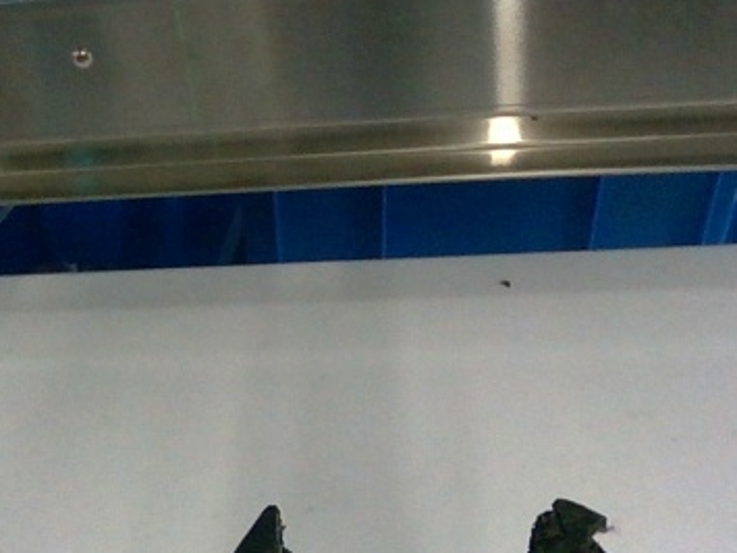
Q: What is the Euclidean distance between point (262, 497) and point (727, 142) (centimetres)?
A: Roughly 26.5cm
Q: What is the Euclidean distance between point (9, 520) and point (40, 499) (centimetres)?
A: Roughly 1.6cm
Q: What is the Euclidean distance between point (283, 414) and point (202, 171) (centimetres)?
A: Roughly 12.5cm
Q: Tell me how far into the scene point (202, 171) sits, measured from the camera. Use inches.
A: Roughly 15.9in
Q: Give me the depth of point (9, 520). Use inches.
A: Roughly 14.6in
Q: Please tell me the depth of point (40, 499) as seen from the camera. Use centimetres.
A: Roughly 37.7cm
